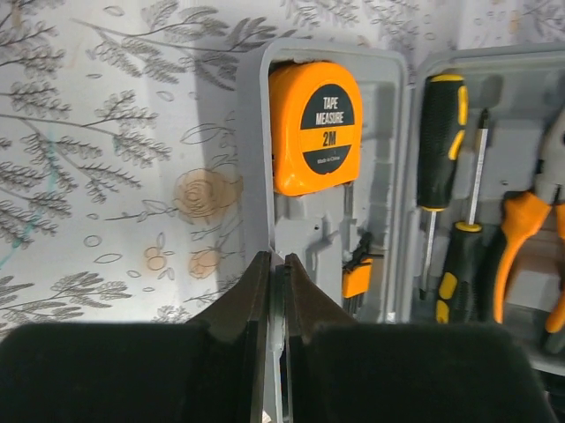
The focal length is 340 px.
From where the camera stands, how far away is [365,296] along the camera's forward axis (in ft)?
0.81

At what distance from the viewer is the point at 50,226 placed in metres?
0.15

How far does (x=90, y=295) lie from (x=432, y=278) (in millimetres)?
213

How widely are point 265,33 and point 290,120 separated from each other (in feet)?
0.22

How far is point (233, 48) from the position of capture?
16.6cm

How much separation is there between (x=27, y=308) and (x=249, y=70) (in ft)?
0.46

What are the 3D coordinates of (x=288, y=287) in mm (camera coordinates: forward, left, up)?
(102, -1, -21)

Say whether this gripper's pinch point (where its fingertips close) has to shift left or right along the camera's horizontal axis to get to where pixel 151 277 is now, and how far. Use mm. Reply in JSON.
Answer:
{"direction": "left", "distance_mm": 65}

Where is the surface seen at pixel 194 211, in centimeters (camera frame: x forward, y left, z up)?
(17.9, 4.7, 0.2)

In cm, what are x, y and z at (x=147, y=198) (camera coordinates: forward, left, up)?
(16.4, 6.6, 0.8)

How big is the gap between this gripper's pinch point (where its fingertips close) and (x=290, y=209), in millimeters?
31

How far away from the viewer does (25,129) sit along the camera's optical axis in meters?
0.13

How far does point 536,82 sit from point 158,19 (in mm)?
192

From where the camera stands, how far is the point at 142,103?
151mm

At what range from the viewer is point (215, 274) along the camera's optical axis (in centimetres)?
19.6

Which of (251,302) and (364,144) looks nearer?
(251,302)

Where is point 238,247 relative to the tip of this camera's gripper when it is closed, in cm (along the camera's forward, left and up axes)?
(5.0, 2.3, 0.0)

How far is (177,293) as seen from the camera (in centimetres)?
18.6

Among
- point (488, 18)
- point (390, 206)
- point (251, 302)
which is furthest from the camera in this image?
point (488, 18)

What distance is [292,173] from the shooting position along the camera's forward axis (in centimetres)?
14.2

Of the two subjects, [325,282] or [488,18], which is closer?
[325,282]

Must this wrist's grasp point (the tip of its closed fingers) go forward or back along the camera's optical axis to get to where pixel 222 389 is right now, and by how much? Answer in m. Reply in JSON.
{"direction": "back", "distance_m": 0.105}

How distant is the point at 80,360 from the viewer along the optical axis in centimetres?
3.1

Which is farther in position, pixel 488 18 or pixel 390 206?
pixel 488 18

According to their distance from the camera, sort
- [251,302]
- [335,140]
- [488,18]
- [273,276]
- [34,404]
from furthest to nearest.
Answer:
[488,18], [335,140], [273,276], [251,302], [34,404]

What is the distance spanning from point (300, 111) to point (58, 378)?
0.12 m

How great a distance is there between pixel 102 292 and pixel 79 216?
0.130ft
